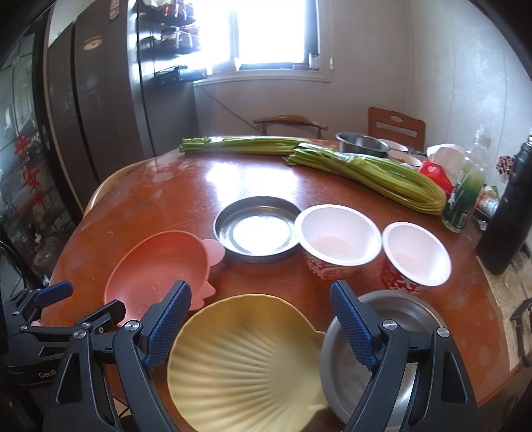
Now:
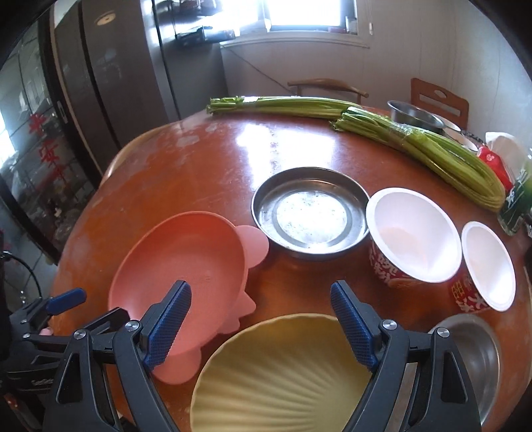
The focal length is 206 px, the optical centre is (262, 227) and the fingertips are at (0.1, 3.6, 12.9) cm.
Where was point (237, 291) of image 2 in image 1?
[201, 283]
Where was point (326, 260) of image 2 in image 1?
[269, 261]
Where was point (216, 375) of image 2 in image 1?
[187, 342]
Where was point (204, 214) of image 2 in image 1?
[177, 232]
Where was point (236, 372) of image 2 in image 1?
[202, 341]
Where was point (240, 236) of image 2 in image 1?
[204, 245]
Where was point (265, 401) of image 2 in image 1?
[227, 365]
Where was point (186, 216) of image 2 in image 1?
[164, 234]
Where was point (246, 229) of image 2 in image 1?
[209, 241]
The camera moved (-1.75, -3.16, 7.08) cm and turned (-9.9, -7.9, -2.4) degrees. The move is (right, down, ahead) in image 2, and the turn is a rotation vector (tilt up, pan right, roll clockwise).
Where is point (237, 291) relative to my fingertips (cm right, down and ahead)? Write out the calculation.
In image 1: (201, 283)
Lens distortion: small
Corrected for the turn = (201, 283) rotated by (9.9, 7.9, 2.4) degrees = (231, 243)
Parallax in y = 243 - 291 = -48 px
Pixels from centre = 243 - 227 = 16 px
Depth = (focal length × move down - pixels from centre × move ahead) / parallax = (206 × (-3.16) - 16 × 7.08) / (-48) = (-650.96 - 113.28) / (-48) = -764.24 / (-48) = 15.9 cm
Right of the camera ≈ -2.0 cm
Down from the camera ≈ 5.2 cm
From the fingertips = (right, down, depth) - fingertips = (-2.0, 5.2, 15.9) - (0.1, 3.6, 12.9) = (-2.1, 1.6, 3.0) cm
Between the fingers? no
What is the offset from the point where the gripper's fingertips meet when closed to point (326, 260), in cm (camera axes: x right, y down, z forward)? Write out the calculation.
In image 1: (269, 261)
Lens distortion: small
Corrected for the turn = (269, 261) rotated by (9.9, 7.9, 2.4) degrees = (297, 226)
Parallax in y = 226 - 260 = -34 px
Pixels from centre = 226 - 227 = -1 px
Depth = (focal length × move down - pixels from centre × move ahead) / parallax = (206 × (-3.16) - (-1) × 7.08) / (-34) = (-650.96 - (-7.08)) / (-34) = -643.88 / (-34) = 18.9 cm
Right of the camera ≈ 6.1 cm
Down from the camera ≈ 3.2 cm
From the fingertips = (right, down, depth) - fingertips = (6.1, 3.2, 18.9) - (0.1, 3.6, 12.9) = (6.0, -0.4, 6.0) cm
Between the fingers? no
